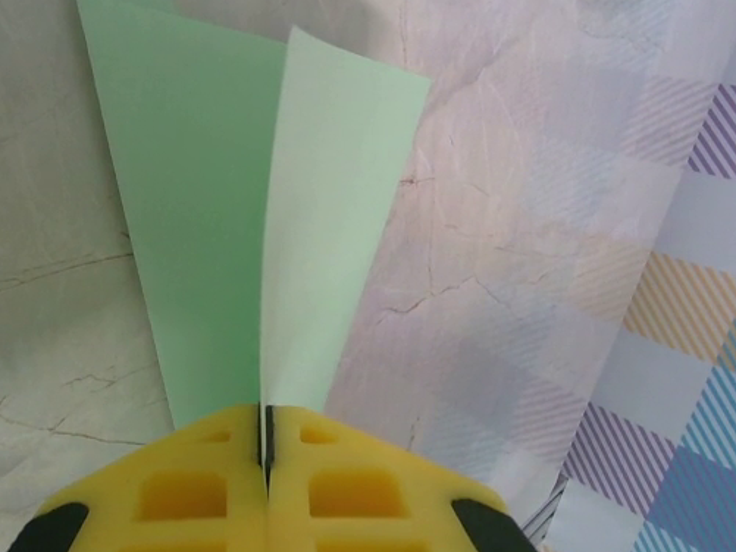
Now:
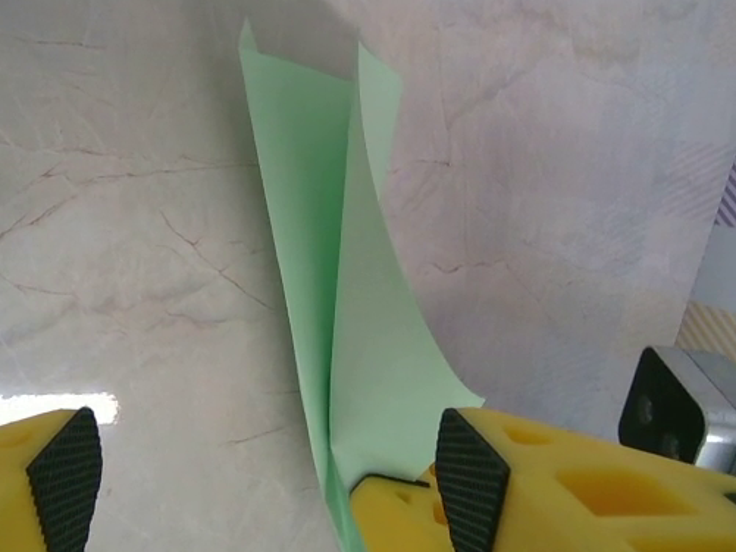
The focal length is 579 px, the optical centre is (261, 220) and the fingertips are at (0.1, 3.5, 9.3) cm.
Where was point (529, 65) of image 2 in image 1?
[523, 29]
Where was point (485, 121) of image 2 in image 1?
[462, 113]
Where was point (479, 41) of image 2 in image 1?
[461, 4]
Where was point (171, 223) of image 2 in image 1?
out of view
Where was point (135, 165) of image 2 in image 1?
out of view
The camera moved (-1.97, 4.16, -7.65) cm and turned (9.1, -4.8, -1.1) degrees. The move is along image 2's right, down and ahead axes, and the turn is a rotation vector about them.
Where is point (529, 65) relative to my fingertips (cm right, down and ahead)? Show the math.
Match in image 1: (523, 29)
Lens distortion: small
Without the rotation = (523, 29) rotated by (-9.1, 4.8, 1.1) degrees = (575, 126)
Shift in y = 126 - 65 = 61 px
Pixels from centre = 126 - 220 = -94 px
Depth = (focal length × move down - pixels from centre × move ahead) / shift = (579 × 4.16 - (-94) × (-7.65)) / 61 = (2408.64 - 719.1) / 61 = 1689.54 / 61 = 27.7 cm
Right of the camera = (x - centre x) × depth / focal length = (529 - 261) × 27.7 / 579 = 12.8 cm
Down from the camera = (y - centre y) × depth / focal length = (65 - 220) × 27.7 / 579 = -7.4 cm
From the fingertips = (right, down, depth) - fingertips = (12.8, -7.4, 27.7) - (0.1, 3.5, 9.3) = (12.7, -10.9, 18.4) cm
Would the fingertips close on that exact spot? no
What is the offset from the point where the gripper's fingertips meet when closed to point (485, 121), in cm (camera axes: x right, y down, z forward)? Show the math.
Match in image 1: (462, 113)
Lens distortion: small
Without the rotation = (462, 113) rotated by (-9.1, 4.8, 1.1) degrees = (516, 209)
Shift in y = 209 - 121 = 88 px
Pixels from centre = 209 - 220 = -11 px
Depth = (focal length × move down - pixels from centre × move ahead) / shift = (579 × 4.16 - (-11) × (-7.65)) / 88 = (2408.64 - 84.15) / 88 = 2324.49 / 88 = 26.4 cm
Right of the camera = (x - centre x) × depth / focal length = (485 - 261) × 26.4 / 579 = 10.2 cm
Down from the camera = (y - centre y) × depth / focal length = (121 - 220) × 26.4 / 579 = -4.5 cm
From the fingertips = (right, down, depth) - fingertips = (10.2, -4.5, 26.4) - (0.1, 3.5, 9.3) = (10.1, -8.0, 17.1) cm
Would the fingertips close on that exact spot? no
